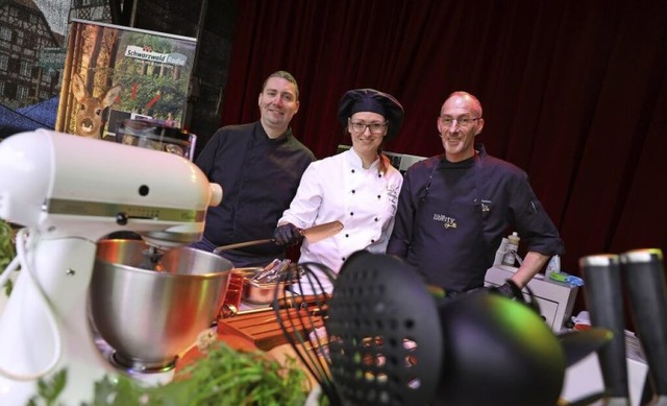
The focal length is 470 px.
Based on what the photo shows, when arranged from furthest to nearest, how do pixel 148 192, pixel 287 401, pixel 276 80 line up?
pixel 276 80 > pixel 148 192 > pixel 287 401

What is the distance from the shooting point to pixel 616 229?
2.44 metres

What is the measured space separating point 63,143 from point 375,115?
1387mm

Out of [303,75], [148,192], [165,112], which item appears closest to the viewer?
[148,192]

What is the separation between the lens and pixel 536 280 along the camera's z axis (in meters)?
2.32

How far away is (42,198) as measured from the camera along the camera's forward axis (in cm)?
60

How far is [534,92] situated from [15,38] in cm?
345

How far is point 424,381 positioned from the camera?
39 centimetres

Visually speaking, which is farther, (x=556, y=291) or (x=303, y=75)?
(x=303, y=75)

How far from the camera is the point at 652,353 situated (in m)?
0.52

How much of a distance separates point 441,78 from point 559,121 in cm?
76

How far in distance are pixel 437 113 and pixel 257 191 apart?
1402 millimetres

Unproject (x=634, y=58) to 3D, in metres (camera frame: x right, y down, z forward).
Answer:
(1.53, -0.73, 2.38)

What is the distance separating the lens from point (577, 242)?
2527mm

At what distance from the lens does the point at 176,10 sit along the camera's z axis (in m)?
3.68

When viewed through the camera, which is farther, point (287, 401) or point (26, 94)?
point (26, 94)

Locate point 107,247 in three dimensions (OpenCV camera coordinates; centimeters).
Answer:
(-38, 7, 78)

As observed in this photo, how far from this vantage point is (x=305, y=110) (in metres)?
3.59

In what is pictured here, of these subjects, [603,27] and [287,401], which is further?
[603,27]

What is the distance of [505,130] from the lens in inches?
108

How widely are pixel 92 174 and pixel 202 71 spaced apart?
11.2ft

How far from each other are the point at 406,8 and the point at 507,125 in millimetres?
1056

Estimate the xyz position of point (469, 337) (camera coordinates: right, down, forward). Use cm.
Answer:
(11, 11, 39)
